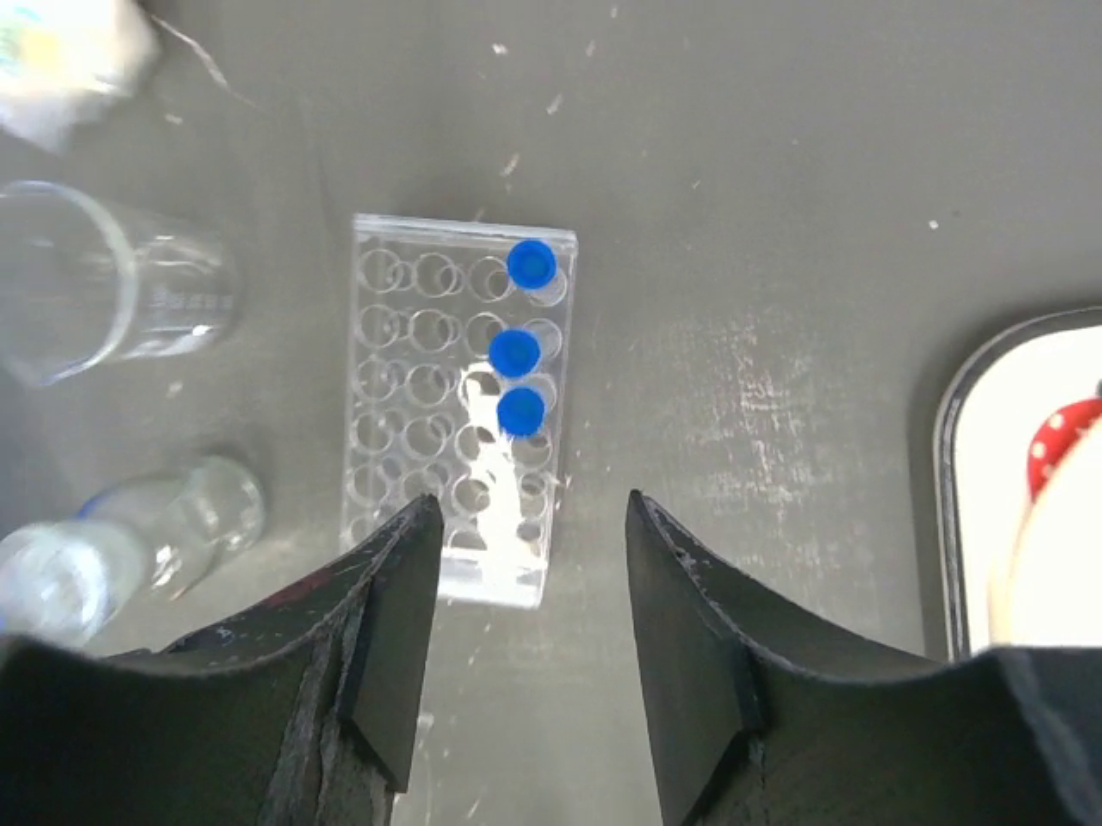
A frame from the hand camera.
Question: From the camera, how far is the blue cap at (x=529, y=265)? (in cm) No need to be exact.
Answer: 18 cm.

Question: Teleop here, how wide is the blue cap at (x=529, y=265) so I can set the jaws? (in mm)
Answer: 13 mm.

